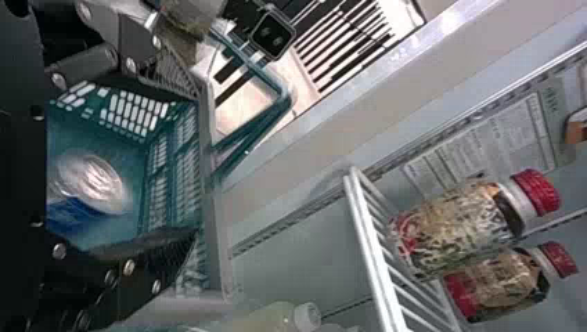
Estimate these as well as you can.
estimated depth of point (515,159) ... 34 centimeters.
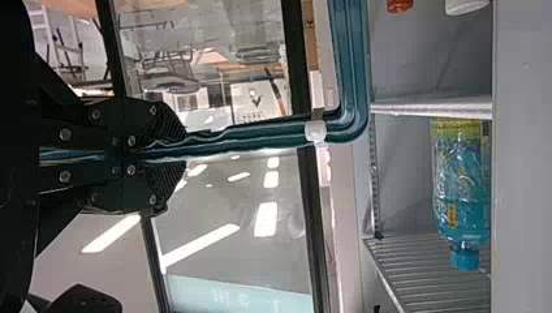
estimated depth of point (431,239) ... 58 centimeters.
